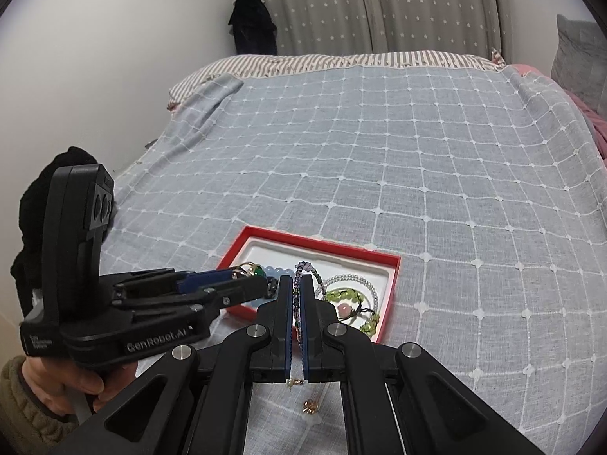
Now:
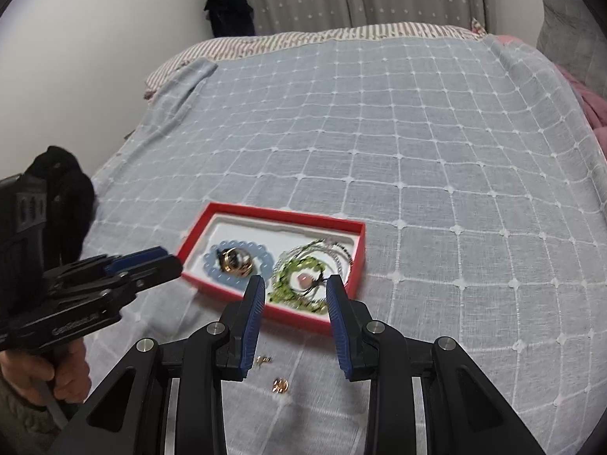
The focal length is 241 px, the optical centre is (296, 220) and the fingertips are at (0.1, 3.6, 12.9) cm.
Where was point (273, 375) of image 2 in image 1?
[304, 396]
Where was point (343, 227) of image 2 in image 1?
[379, 260]
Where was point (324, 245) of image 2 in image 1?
[360, 276]
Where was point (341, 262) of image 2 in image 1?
[376, 293]
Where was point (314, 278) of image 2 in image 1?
[353, 308]
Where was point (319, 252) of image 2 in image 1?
[355, 283]
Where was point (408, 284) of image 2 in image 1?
[433, 313]
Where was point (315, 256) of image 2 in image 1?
[353, 287]
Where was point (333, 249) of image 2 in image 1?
[369, 281]
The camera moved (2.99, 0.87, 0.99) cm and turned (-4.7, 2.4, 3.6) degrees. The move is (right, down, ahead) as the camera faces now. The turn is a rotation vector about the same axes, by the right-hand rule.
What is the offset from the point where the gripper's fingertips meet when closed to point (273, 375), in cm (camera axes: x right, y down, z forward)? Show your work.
Match in image 1: (304, 396)
Lens distortion: too large to triangulate
Estimated depth: about 18.5 cm
Right of the camera: about -2.1 cm
Down from the camera: about 14.0 cm
From the fingertips = (right, down, depth) - fingertips = (-2.1, 14.0, 18.5) - (0.1, 3.6, 12.9) = (-2.2, 10.4, 5.6) cm
Between the fingers? no
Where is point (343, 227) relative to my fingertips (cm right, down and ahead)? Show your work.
Match in image 1: (379, 260)
Lens distortion: too large to triangulate
Estimated depth: about 21.6 cm
Right of the camera = (x - centre x) * depth / focal length = (343 - 296) * 21.6 / 241 = 4.2 cm
Down from the camera = (y - centre y) * depth / focal length = (227 - 220) * 21.6 / 241 = 0.6 cm
From the fingertips = (right, down, depth) - fingertips = (4.2, 0.6, 21.6) - (0.1, 3.6, 12.9) = (4.1, -3.0, 8.7) cm
Between the fingers? no
